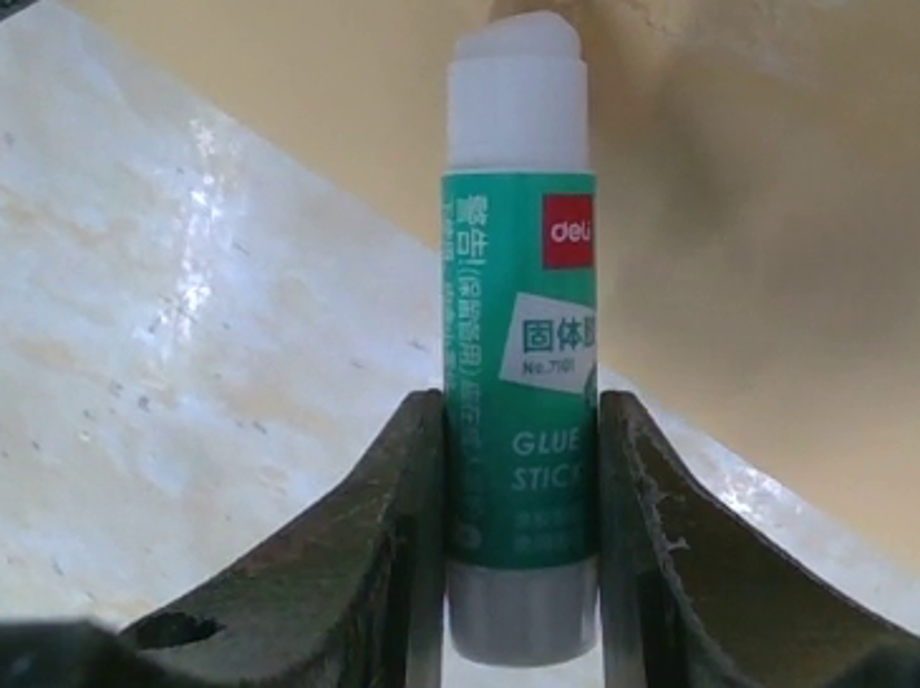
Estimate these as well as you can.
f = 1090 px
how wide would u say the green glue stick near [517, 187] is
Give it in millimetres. 18 millimeters
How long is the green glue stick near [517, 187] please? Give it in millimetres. 77 millimeters
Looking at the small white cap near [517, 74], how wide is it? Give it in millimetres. 17 millimeters
